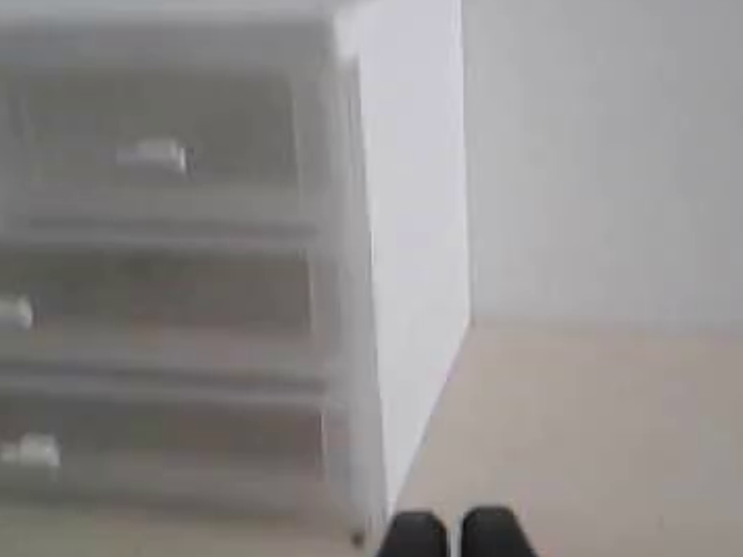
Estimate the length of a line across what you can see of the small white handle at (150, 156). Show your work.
Actual span: about 3.3 cm
Edges: (115, 156), (188, 156)
Apparent span = 188 - 115 = 73 px
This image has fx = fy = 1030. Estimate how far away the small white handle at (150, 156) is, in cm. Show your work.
Distance = focal length * actual span / apparent span = 1030 * 3.3 / 73 = 46.6 cm
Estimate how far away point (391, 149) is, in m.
0.483
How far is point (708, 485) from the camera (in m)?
0.521
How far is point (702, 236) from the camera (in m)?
0.657
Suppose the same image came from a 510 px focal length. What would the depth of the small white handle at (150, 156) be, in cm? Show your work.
Distance = focal length * actual span / apparent span = 510 * 3.3 / 73 = 23.1 cm
